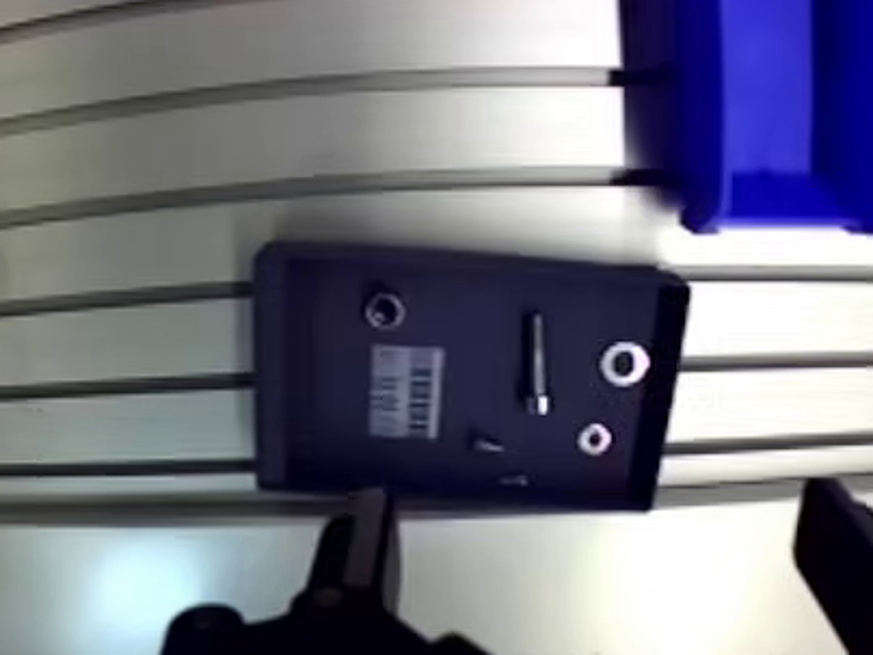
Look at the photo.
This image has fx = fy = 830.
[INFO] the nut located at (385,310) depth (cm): 41
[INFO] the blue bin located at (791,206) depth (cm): 37
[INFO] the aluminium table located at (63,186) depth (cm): 39
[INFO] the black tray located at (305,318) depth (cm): 41
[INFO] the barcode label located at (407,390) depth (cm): 43
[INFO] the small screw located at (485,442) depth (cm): 44
